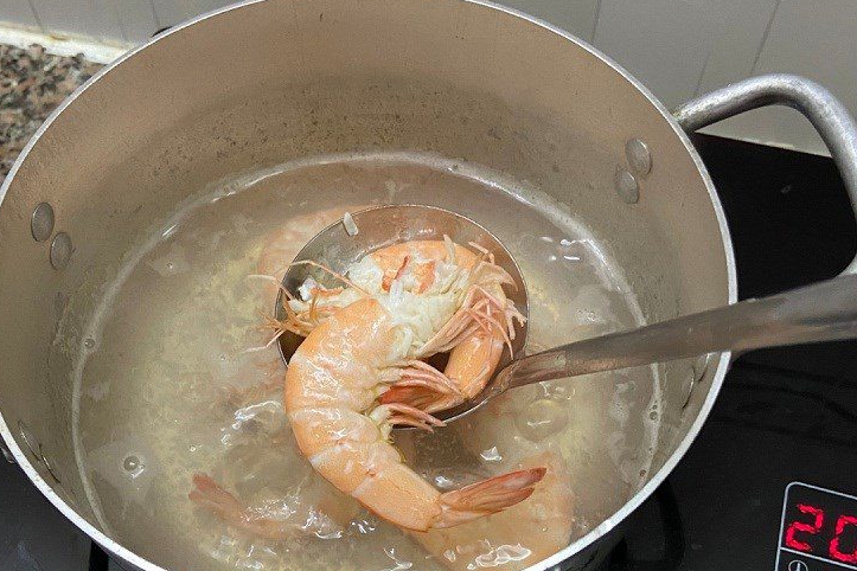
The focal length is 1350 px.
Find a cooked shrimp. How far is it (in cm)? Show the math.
Position in the image: (368, 422)
Edges: (375, 299), (405, 528)
Size in the image = √((405 − 375)² + (528 − 299)²) = 231 px
Real size ≈ 8.5 cm
Distance from the camera = focal length × real size ÷ size in the image = 1350 × 8.5 ÷ 231 = 49.7 cm
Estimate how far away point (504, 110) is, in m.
0.552
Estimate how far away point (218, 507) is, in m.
0.493
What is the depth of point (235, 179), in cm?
58.9
